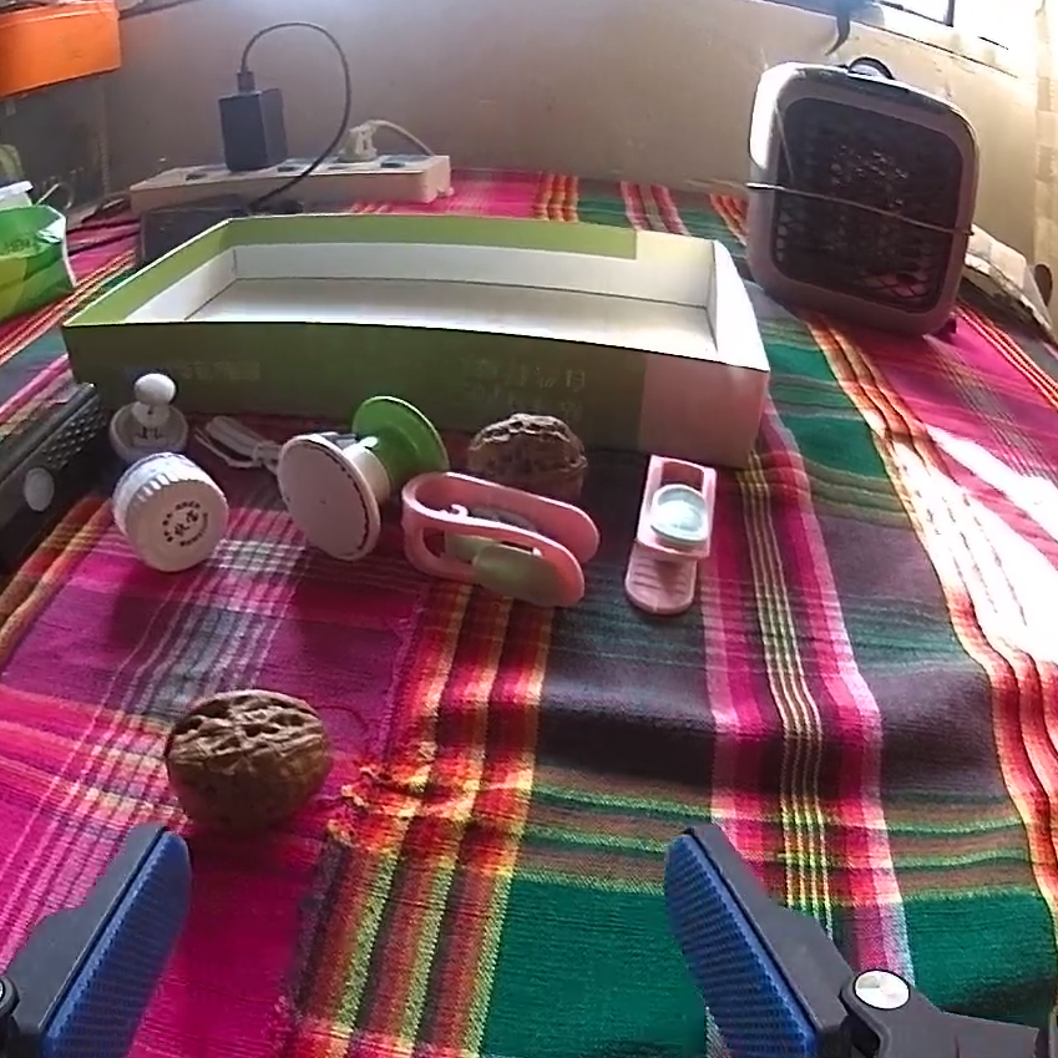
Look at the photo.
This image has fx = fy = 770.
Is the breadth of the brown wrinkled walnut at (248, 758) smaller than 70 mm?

Yes

